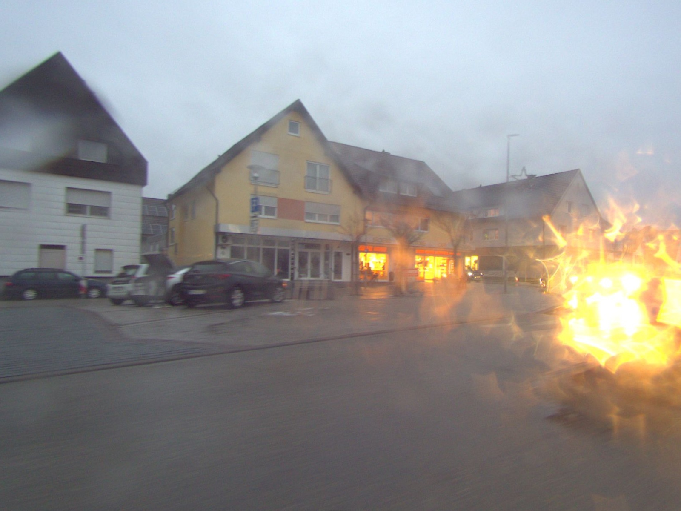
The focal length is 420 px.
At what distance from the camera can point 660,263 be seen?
73.8 m

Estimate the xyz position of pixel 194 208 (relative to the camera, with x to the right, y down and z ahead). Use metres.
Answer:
(-10.50, -3.25, 30.15)

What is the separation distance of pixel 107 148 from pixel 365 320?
71.6ft

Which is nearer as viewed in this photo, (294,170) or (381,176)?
(294,170)

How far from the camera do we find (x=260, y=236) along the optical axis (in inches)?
1106

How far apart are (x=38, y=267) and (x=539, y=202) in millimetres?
46293

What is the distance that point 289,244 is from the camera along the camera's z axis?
96.2 ft

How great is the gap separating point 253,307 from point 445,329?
17.9ft

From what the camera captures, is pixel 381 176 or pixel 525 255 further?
pixel 525 255

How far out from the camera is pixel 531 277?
149ft

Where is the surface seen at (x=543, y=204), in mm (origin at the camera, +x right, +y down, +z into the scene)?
(22661, -5479, 46810)

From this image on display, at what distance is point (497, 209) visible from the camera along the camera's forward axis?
50.9 m

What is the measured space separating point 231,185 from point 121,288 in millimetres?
12996

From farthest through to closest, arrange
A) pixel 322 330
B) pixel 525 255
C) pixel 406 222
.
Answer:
pixel 525 255 > pixel 406 222 > pixel 322 330

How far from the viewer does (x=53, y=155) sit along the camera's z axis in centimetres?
2268

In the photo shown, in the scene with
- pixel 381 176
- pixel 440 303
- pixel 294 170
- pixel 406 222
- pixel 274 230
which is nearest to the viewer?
pixel 440 303

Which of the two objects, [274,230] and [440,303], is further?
[274,230]

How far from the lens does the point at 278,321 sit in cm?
904

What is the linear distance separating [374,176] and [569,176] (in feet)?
88.7

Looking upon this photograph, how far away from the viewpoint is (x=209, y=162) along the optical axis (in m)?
31.4

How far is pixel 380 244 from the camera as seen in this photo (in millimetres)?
33766

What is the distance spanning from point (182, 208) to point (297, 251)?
403 inches

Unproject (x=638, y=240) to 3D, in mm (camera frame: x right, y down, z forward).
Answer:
(46199, -2227, 64851)
